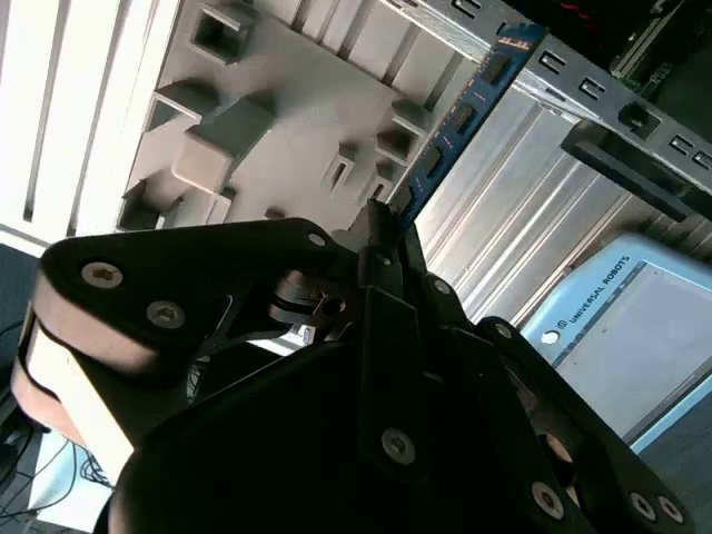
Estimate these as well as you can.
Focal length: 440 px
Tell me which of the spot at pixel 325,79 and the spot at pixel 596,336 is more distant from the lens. The spot at pixel 596,336
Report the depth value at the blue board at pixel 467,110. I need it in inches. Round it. 6 inches
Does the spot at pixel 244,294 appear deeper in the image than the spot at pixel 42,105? No
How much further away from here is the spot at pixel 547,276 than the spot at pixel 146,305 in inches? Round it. 14 inches
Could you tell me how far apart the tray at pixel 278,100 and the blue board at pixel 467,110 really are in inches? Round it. 9 inches
